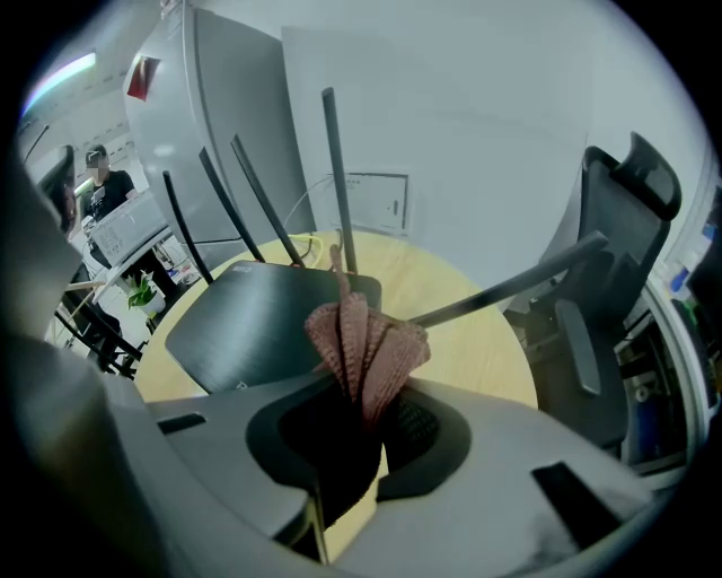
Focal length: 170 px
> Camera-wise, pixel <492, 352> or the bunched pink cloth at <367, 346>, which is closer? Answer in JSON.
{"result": "bunched pink cloth at <367, 346>"}
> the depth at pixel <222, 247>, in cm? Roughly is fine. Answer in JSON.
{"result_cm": 52}
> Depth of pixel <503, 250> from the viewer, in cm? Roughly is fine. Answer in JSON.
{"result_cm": 46}
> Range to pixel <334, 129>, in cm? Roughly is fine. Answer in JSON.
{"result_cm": 11}
